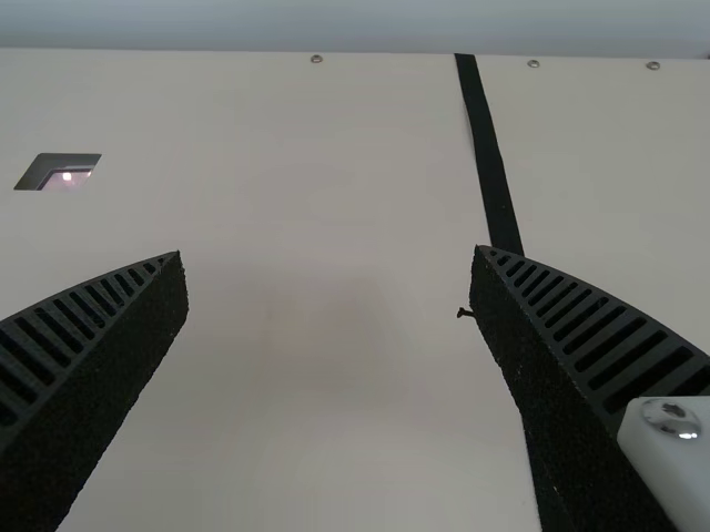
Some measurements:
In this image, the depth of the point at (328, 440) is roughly 10.0 inches.
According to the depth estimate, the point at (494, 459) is 9.8 inches from the camera.
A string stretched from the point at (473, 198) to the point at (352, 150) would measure 4.8 inches.
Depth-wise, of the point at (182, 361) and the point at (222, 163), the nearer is the point at (182, 361).
